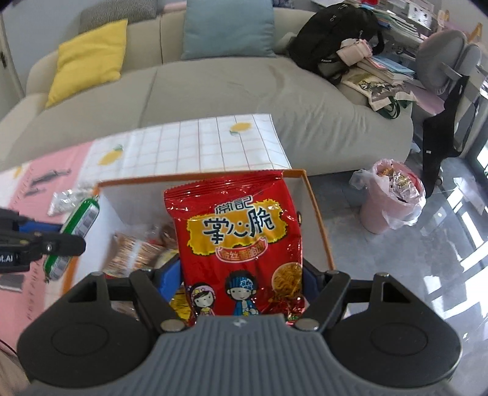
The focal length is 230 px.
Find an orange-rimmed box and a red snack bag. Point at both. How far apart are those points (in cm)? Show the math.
Orange-rimmed box: at (131, 204), depth ≈ 31.8 cm
Red snack bag: at (239, 238), depth ≈ 12.7 cm
Offset in the image plane ≈ 16.7 cm
Depth offset = 31.8 − 12.7 = 19.1 cm
Total distance = √(offset in the image plane² + depth offset²) = √(16.7² + 19.1²) = 25.4 cm
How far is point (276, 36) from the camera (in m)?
0.875
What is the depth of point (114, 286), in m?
0.077
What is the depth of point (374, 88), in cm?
65.9
